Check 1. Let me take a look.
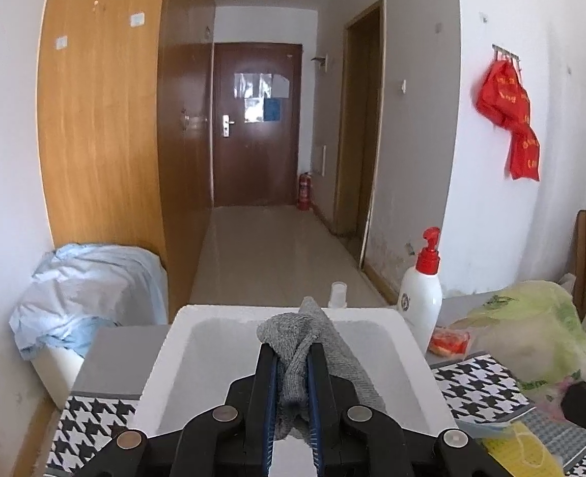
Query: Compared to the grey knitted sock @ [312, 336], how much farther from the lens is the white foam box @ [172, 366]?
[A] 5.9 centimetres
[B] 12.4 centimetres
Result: A
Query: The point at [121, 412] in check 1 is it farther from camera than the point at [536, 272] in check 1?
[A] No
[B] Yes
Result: A
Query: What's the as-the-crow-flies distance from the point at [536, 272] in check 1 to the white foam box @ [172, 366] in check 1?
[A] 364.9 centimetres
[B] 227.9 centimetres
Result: B
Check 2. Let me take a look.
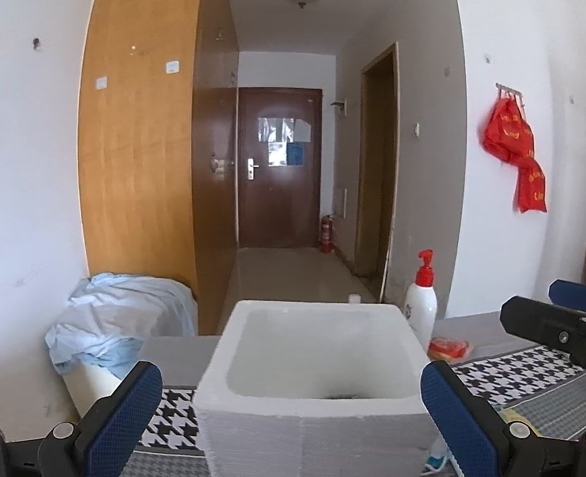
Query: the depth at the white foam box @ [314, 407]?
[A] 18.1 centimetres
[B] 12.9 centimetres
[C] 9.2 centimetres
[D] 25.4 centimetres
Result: A
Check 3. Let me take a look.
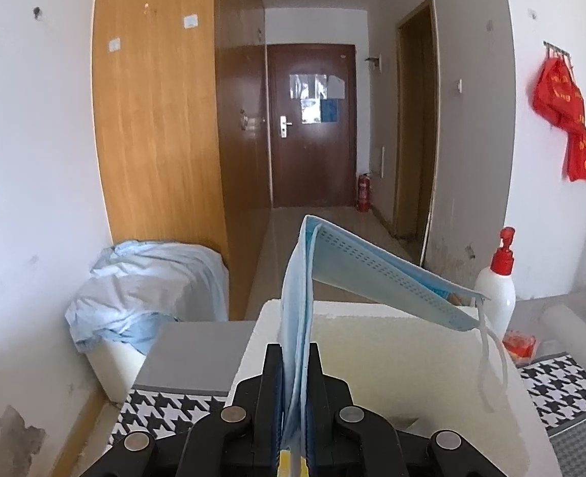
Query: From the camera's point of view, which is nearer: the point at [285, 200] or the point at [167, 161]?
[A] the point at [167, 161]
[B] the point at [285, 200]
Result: A
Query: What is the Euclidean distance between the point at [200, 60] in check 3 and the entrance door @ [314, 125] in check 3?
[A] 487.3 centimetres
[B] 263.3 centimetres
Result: B
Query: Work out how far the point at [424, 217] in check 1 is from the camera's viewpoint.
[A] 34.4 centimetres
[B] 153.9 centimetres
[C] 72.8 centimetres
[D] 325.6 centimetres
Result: B
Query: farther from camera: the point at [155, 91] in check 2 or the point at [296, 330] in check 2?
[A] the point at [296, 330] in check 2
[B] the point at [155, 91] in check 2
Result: B
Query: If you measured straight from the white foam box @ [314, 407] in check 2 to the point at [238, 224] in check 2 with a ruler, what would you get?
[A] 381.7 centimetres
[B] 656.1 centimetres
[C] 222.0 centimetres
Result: A
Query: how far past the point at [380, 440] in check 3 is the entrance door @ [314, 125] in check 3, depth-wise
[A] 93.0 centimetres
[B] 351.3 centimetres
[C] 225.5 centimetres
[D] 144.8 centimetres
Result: B
